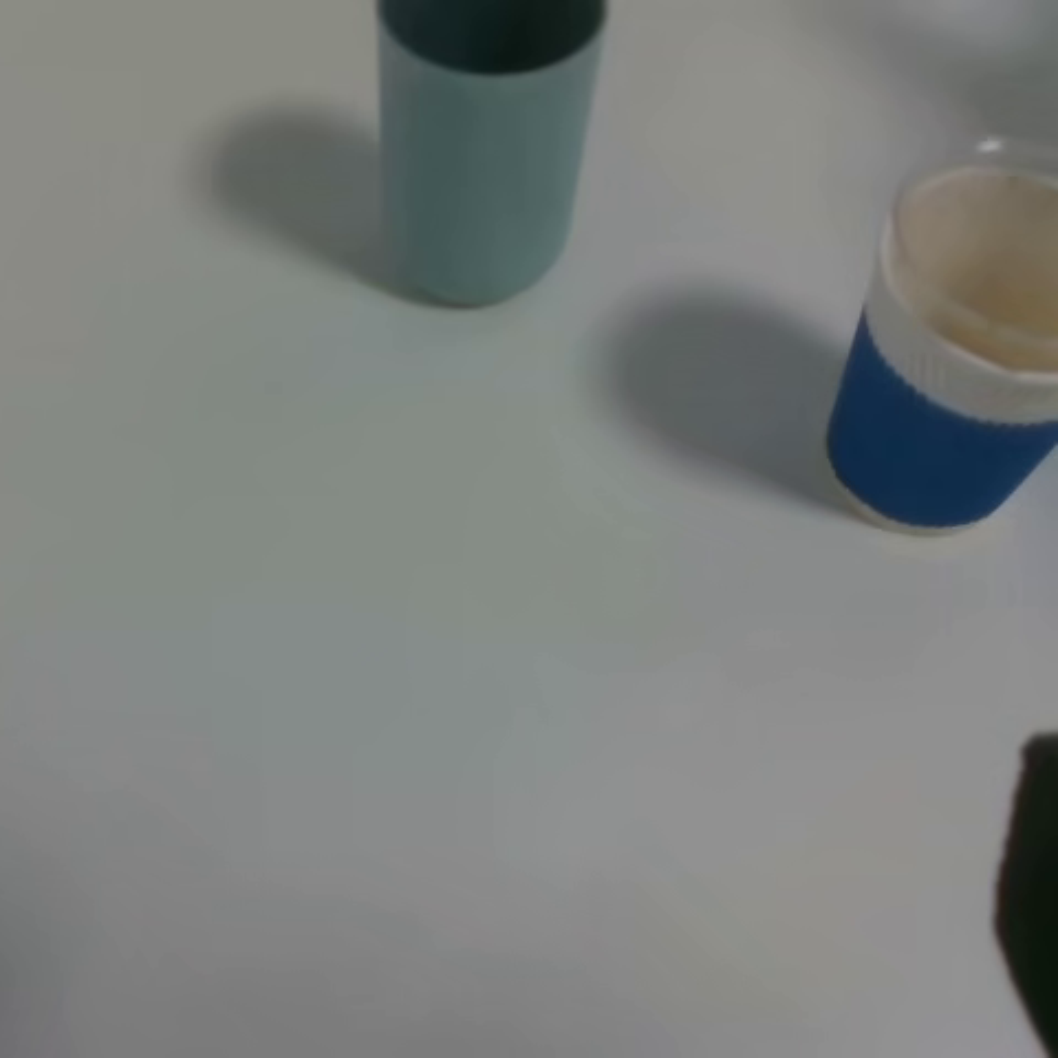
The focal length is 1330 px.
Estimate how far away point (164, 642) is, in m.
0.379
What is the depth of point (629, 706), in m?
0.365
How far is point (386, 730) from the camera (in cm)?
36.3
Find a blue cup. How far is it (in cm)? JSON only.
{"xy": [488, 78], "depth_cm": 35.6}
